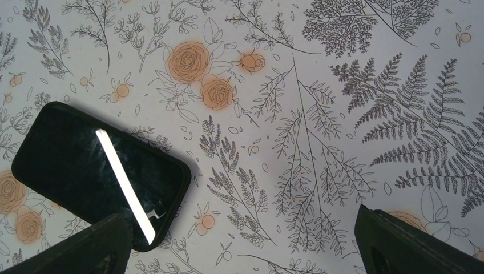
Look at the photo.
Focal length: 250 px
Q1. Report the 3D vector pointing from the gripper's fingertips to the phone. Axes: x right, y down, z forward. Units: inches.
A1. (-5.8, -1.1, 4.4)

